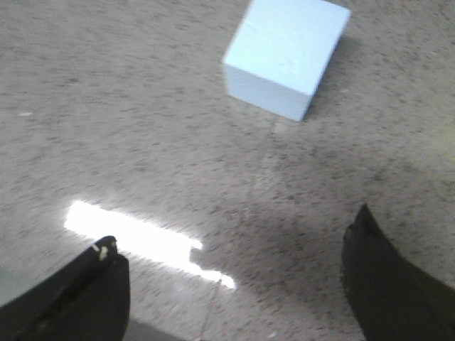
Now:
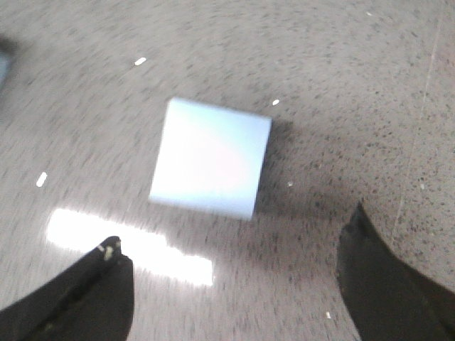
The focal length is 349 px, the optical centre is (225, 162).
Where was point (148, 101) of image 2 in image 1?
out of view
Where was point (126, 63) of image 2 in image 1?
out of view
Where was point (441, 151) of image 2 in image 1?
hidden
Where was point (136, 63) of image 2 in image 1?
out of view
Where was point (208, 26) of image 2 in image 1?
out of view
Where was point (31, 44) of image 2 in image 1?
out of view
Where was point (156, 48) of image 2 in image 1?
out of view
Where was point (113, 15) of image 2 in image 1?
out of view
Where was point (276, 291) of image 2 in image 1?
[175, 135]
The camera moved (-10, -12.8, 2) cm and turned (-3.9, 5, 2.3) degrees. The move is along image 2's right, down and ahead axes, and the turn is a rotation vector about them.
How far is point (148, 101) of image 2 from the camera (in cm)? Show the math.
In image 1: out of view, so can't triangulate
Estimated depth ≈ 25.8 cm
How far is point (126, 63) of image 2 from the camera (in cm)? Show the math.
In image 1: out of view, so can't triangulate
Estimated depth ≈ 26.1 cm
